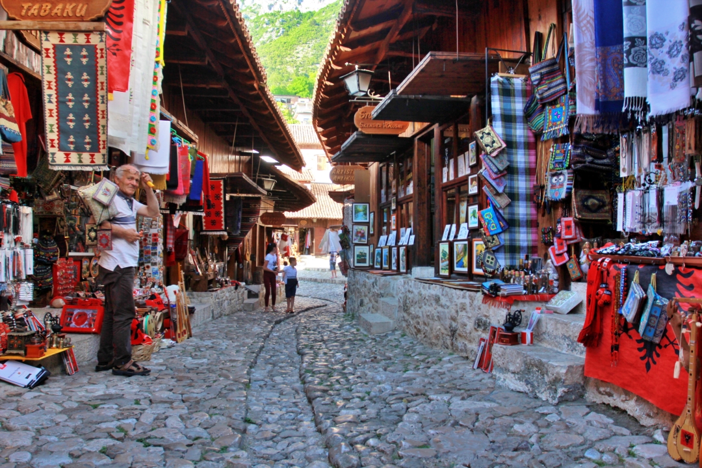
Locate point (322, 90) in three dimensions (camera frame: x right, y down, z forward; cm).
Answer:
(-59, -292, 1068)

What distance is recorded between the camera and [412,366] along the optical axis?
5.61 metres

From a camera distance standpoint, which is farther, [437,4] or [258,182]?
[258,182]

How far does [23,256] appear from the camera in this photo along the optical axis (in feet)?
16.2

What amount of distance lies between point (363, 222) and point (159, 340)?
7554 mm

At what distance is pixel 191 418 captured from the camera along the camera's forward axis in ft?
12.1

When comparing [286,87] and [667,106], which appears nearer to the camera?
[667,106]

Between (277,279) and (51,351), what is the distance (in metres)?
11.5

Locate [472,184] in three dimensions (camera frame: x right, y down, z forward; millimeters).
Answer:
(1629, -659, 7035)

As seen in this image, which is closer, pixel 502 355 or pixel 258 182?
pixel 502 355

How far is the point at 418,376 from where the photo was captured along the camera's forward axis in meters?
5.06

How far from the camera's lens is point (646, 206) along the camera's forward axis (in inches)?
165

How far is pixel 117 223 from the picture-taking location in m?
4.76

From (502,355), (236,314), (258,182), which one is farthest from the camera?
(258,182)

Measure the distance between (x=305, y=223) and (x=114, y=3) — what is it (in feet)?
91.3

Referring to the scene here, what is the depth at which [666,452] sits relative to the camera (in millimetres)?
2795

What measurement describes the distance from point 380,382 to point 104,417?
94.9 inches

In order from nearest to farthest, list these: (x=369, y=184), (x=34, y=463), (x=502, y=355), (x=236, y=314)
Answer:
(x=34, y=463)
(x=502, y=355)
(x=236, y=314)
(x=369, y=184)

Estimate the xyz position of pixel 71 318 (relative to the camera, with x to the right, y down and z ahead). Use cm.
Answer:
(-285, 86, 534)

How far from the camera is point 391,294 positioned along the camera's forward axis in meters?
9.51

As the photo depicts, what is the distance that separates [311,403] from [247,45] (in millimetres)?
5206

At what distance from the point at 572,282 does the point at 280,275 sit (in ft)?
56.6

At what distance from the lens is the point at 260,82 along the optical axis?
886 cm
